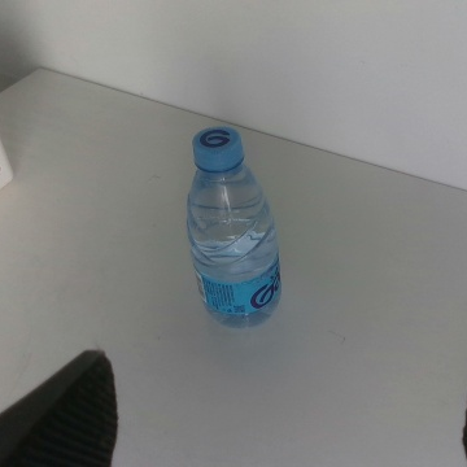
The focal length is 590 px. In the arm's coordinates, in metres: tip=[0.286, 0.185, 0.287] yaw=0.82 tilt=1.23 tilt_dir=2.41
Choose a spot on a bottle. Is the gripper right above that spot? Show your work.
Bottle: at (231, 228)
Where the gripper would land: below the image
Offset right in the image ≈ -0.039 m
Offset up in the image ≈ 0.233 m
Image right, in the arm's axes = (cos(yaw), sin(yaw)) = (cos(0.82), sin(0.82)) = (0.682, 0.731)
Image up, in the arm's axes = (-sin(yaw), cos(yaw)) = (-0.731, 0.682)
Move = offset right * image right + offset up * image up = -0.039 * (0.682, 0.731) + 0.233 * (-0.731, 0.682) = (-0.197, 0.130) m
Goal = tip + move = (0.286, 0.185) + (-0.197, 0.130) = (0.089, 0.315) m
Distance to move = sqrt((-0.197)^2 + 0.130^2) = 0.236 m
Lined up (within 0.02 m)? 0.236 >= 0.02, so no
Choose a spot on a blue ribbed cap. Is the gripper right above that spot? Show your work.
Blue ribbed cap: at (217, 142)
Where the gripper would land: below the image
Offset right in the image ≈ -0.042 m
Offset up in the image ≈ 0.248 m
Image right, in the arm's axes = (cos(yaw), sin(yaw)) = (cos(0.82), sin(0.82)) = (0.682, 0.731)
Image up, in the arm's axes = (-sin(yaw), cos(yaw)) = (-0.731, 0.682)
Move = offset right * image right + offset up * image up = -0.042 * (0.682, 0.731) + 0.248 * (-0.731, 0.682) = (-0.210, 0.138) m
Goal = tip + move = (0.286, 0.185) + (-0.210, 0.138) = (0.076, 0.323) m
Distance to move = sqrt((-0.210)^2 + 0.138^2) = 0.251 m
Lined up (within 0.02 m)? 0.251 >= 0.02, so no
